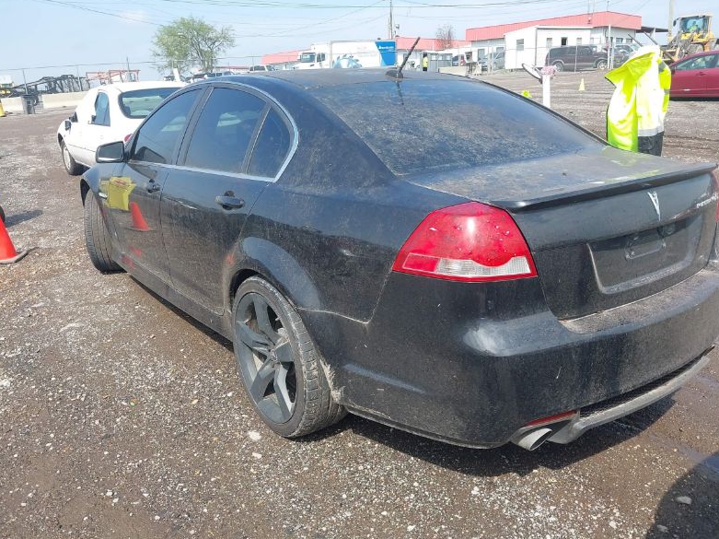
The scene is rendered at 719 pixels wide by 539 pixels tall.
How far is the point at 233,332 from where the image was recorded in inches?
129

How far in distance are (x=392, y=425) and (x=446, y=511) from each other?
411 mm

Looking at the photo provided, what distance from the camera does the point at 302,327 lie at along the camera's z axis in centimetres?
267

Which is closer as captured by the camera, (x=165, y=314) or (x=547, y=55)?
(x=165, y=314)

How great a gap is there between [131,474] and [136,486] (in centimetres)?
11

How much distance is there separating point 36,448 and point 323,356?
5.24 feet

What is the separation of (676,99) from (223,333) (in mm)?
19003

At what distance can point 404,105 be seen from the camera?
10.2 ft

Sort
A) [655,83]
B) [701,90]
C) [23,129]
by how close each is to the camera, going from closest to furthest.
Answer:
[655,83]
[701,90]
[23,129]

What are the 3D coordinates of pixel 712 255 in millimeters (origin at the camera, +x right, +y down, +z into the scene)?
(1589, -62, 2812)

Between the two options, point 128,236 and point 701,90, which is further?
point 701,90

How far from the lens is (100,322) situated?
15.1ft

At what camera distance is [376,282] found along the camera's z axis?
2.31 metres

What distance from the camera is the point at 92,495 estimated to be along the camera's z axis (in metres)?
2.67

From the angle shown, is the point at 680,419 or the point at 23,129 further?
the point at 23,129

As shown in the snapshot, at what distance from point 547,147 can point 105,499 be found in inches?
101

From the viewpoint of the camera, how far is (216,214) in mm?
3183

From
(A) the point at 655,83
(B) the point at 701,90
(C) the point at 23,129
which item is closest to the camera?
(A) the point at 655,83

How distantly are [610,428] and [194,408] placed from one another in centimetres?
212

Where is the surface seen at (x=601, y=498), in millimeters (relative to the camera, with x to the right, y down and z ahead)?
(974, 922, 2502)

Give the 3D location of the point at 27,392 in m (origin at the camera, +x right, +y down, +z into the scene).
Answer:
(-1.94, 0.71, 3.60)

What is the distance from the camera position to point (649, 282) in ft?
8.06

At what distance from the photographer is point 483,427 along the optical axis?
218 centimetres
